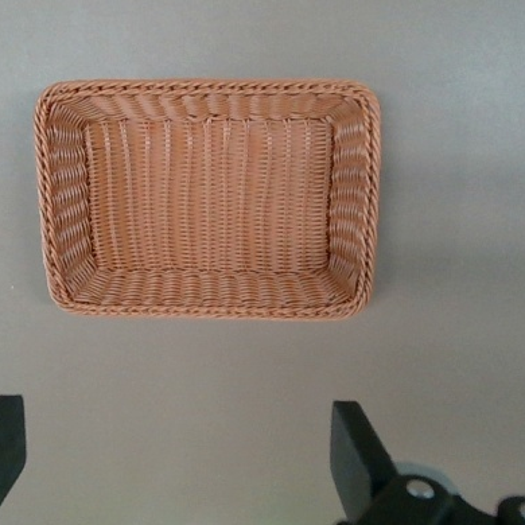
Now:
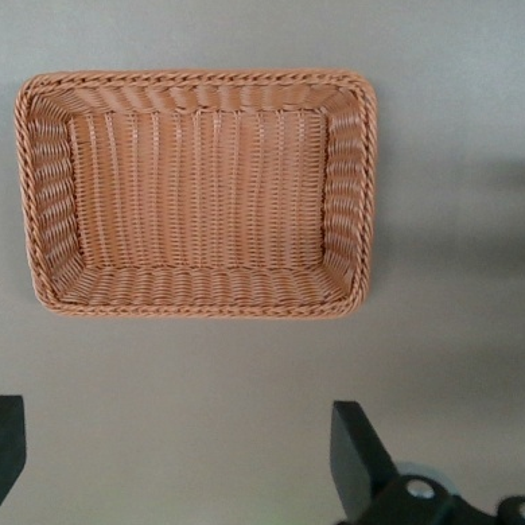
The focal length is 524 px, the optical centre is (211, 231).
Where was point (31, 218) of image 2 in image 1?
[47, 220]
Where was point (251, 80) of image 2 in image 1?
[259, 89]
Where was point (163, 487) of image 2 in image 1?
[170, 488]
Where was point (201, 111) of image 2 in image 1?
[211, 119]
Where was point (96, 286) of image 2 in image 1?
[108, 287]
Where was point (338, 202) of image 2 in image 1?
[343, 208]
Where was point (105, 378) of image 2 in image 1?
[115, 379]
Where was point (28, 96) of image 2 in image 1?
[48, 103]
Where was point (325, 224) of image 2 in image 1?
[330, 229]
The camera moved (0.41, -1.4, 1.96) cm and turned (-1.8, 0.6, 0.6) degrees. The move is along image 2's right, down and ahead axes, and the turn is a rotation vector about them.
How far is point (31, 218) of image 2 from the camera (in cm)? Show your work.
Same point in image 1: (47, 220)
Lens distortion: small
Corrected for the turn = (47, 220) rotated by (1.8, -0.6, -0.6) degrees = (41, 205)
Shift in y = 205 - 218 = -13 px
Pixels from centre = 205 - 231 = -26 px
Depth = (focal length × move down - pixels from centre × move ahead) / shift = (524 × (-1.4) - (-26) × 1.96) / (-13) = (-733.6 - (-50.96)) / (-13) = -682.64 / (-13) = 52.5 cm
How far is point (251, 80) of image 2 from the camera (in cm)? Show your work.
Same point in image 1: (259, 89)
Lens distortion: small
Corrected for the turn = (259, 89) rotated by (1.8, -0.6, -0.6) degrees = (252, 71)
Shift in y = 71 - 80 = -9 px, too small to triangulate
Estimated depth ≈ 48.7 cm
